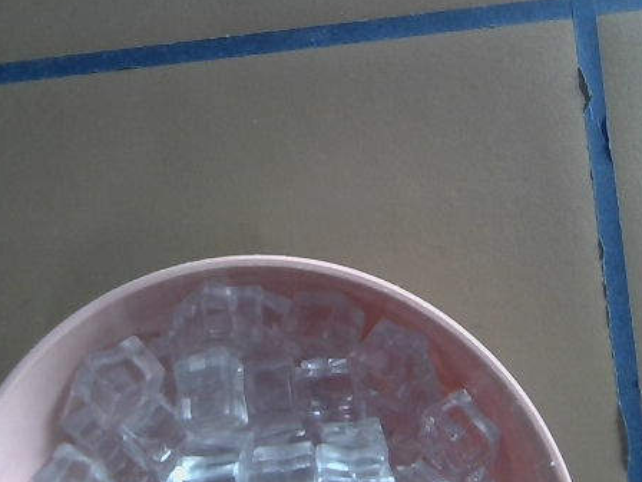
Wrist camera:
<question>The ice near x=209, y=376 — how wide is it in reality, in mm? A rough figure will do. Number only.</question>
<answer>25</answer>
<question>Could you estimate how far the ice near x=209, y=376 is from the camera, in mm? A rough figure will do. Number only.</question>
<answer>249</answer>
